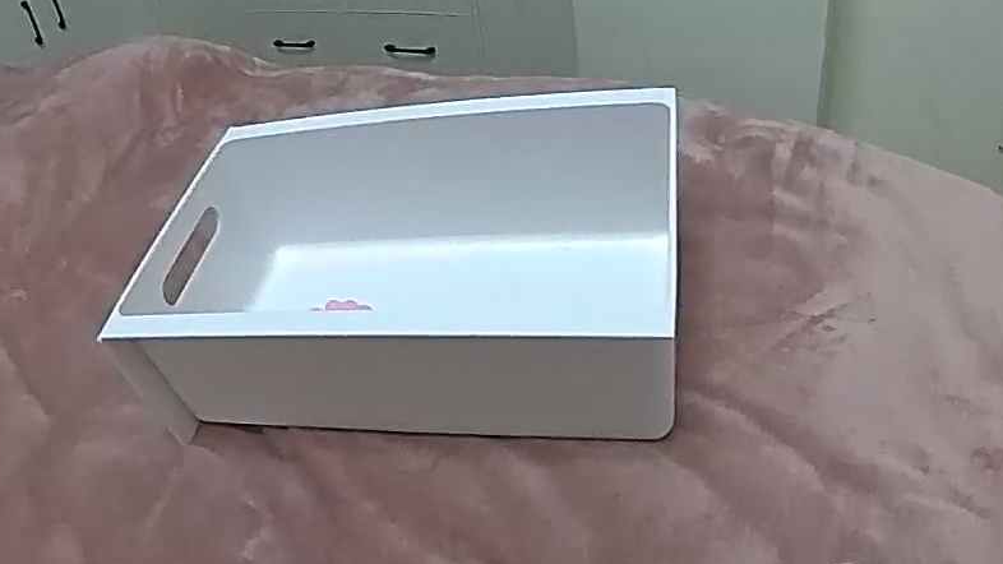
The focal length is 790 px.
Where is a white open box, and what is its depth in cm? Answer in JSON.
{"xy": [415, 388], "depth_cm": 37.7}
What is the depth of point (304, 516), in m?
0.395
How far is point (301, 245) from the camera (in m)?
0.538
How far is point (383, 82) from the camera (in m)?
0.707
